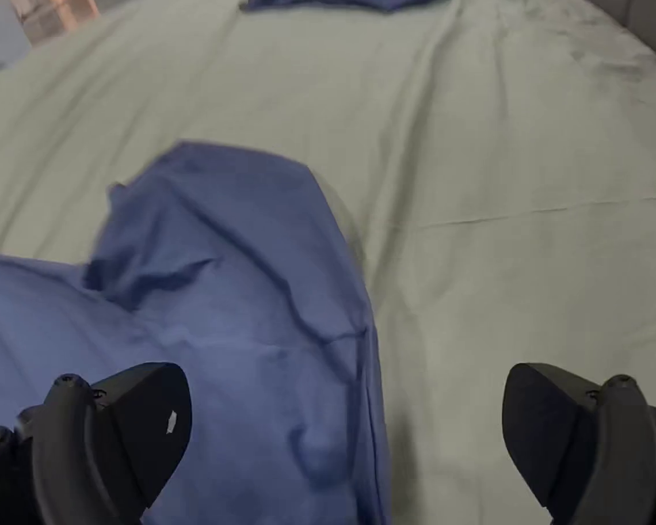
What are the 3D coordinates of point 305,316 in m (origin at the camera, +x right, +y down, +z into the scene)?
(-0.012, 0.030, 0.180)

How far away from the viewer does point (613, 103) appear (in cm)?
26.7

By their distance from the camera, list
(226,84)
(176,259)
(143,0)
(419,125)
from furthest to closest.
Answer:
1. (143,0)
2. (226,84)
3. (419,125)
4. (176,259)

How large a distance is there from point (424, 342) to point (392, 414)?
0.147ft

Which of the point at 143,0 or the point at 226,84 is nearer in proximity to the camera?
the point at 226,84

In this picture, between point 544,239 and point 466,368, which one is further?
point 544,239

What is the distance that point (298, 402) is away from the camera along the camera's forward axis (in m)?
0.162

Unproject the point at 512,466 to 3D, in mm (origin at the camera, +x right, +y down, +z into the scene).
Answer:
(100, 119, 144)

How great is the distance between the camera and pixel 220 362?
0.175 meters

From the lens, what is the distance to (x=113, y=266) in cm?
20.3

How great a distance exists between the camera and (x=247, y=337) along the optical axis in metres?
0.180

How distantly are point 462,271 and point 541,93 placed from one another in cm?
25.1

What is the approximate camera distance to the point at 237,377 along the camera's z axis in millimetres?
171

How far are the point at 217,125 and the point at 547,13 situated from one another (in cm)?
61.6

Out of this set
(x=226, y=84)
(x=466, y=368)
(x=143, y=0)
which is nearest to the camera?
(x=466, y=368)

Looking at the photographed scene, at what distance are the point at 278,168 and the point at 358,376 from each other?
154mm

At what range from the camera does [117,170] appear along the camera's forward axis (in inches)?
10.26

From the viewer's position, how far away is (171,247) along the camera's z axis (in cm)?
20.7

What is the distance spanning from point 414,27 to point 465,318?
0.379 meters

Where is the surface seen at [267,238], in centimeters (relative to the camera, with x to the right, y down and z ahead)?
(-3.8, -1.5, 20.5)

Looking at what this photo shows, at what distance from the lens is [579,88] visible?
280 millimetres

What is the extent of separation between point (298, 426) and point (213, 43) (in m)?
0.451

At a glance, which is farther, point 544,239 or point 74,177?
point 74,177
